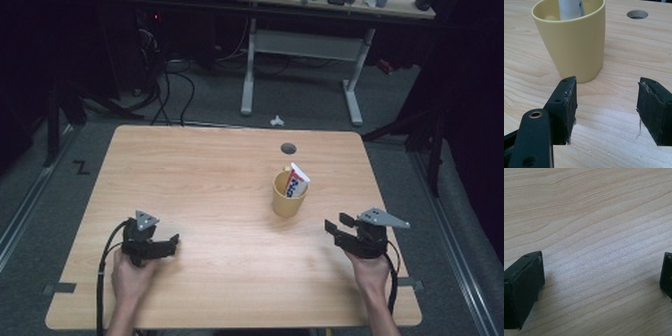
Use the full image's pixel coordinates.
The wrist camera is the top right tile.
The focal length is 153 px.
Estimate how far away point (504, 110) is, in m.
0.21
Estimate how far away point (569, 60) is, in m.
0.19
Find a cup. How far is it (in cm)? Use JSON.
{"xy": [571, 39], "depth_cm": 16.4}
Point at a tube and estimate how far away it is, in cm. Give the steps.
Pixel: (570, 8)
Endpoints: (559, 10), (583, 8)
Size in pixels = √((583 - 559)² + (10 - 8)²) = 24 px
True size ≈ 2.4 cm
Distance from the camera = focal length × true size / size in pixels = 153 × 2.4 / 24 = 15.3 cm
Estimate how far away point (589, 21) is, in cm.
15.7
